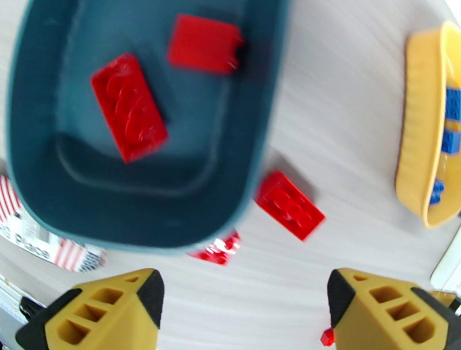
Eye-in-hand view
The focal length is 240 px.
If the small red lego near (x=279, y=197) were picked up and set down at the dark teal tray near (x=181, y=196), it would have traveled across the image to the left.
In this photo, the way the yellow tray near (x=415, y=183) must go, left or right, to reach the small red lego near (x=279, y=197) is left.
